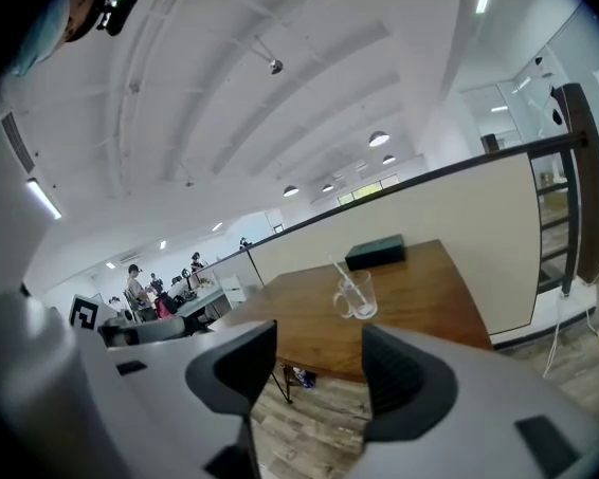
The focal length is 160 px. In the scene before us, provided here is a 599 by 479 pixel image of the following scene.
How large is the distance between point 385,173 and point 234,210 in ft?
17.42

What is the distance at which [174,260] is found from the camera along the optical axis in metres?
4.35

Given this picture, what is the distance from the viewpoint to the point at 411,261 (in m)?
0.49

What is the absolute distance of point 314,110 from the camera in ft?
10.71

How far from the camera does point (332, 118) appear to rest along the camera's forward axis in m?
3.60

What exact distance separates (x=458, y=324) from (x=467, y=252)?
52.7cm

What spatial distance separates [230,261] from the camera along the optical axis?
61.34 inches

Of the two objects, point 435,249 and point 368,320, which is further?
point 435,249

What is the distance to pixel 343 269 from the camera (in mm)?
733

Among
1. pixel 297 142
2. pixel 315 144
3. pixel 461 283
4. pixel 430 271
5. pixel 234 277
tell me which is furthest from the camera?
pixel 315 144

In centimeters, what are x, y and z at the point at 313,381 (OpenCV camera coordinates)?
(7.4, 99.1, 88.7)

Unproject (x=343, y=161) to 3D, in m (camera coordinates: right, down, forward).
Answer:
(1.554, -2.885, 5.358)

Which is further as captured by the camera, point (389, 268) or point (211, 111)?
point (211, 111)

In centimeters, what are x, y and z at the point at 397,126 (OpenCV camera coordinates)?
(308.9, -376.7, 400.8)

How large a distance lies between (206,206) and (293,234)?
4125 mm

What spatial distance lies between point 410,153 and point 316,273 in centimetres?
604.0

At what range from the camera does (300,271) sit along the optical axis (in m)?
1.02

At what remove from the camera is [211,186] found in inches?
168.06

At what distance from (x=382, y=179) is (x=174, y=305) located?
6.43 metres

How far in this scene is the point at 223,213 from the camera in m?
4.44

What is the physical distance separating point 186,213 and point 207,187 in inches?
37.50

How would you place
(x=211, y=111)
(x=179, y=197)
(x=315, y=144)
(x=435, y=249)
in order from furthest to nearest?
1. (x=315, y=144)
2. (x=179, y=197)
3. (x=211, y=111)
4. (x=435, y=249)

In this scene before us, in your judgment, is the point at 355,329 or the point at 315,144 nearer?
the point at 355,329
